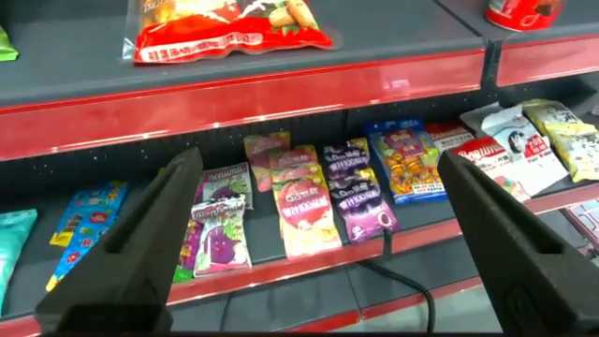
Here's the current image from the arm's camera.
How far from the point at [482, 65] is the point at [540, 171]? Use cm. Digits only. 57.7
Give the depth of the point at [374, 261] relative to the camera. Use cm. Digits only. 100.5
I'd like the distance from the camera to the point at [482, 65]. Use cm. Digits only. 30.7
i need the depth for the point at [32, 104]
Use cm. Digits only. 23.4
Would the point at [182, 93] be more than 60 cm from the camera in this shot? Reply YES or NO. NO
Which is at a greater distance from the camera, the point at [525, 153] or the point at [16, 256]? point at [525, 153]
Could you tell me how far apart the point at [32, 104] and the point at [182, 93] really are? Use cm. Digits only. 11.2
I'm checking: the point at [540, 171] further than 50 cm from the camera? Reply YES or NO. YES
